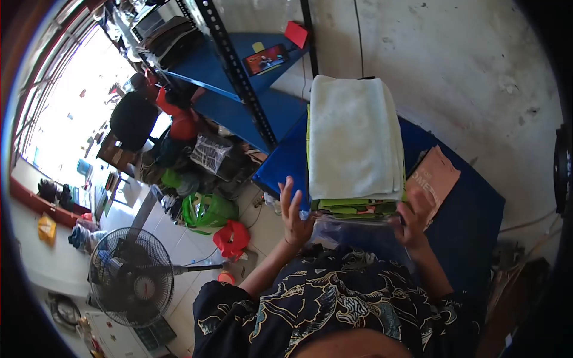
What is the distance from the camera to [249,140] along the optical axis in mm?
1111

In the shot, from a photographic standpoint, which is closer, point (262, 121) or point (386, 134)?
point (386, 134)

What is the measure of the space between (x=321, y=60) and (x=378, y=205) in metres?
0.67

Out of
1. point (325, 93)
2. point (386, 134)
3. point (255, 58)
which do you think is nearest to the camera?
point (386, 134)

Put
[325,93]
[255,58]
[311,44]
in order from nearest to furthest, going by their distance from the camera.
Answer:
[325,93], [255,58], [311,44]

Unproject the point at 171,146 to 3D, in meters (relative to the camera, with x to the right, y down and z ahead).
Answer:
(-0.970, -0.209, 1.291)

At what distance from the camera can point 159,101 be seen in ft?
4.13

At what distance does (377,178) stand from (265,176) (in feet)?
1.68

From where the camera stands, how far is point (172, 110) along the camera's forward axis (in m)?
1.30

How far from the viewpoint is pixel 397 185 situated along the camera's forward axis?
29.1 cm

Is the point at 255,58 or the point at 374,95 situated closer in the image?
the point at 374,95

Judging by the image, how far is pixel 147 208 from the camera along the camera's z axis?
1.71 metres

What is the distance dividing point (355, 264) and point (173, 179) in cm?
135.0

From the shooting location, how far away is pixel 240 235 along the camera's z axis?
4.406ft

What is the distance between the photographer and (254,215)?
4.751 ft

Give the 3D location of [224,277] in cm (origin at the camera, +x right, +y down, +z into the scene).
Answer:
(-49.5, 82.6, 118.9)

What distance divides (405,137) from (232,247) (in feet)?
4.53

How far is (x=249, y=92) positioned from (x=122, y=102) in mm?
2012

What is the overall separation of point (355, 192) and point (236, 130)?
1.01 meters

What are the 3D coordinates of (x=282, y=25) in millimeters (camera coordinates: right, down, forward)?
(-26, -648, 627)

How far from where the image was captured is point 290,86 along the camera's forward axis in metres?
0.98

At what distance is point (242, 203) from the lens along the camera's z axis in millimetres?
1493

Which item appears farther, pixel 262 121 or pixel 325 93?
pixel 262 121
